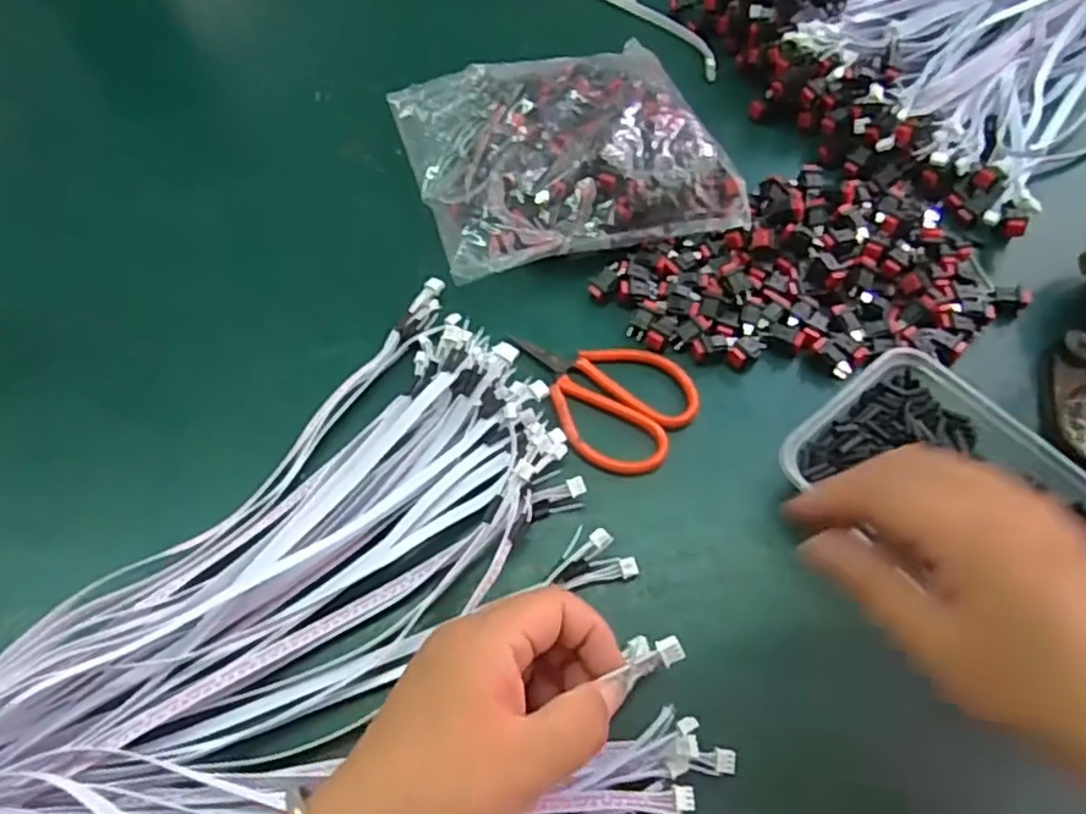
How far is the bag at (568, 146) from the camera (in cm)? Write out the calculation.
Edges: (421, 201), (717, 141)
True size ≈ 20.1 cm
Size in pixels = sqrt((717 - 421)^2 + (201 - 141)^2) = 302 px
Focal length ≈ 720 px
Distance = focal length * true size / size in pixels = 720 * 20.1 / 302 = 47.9 cm
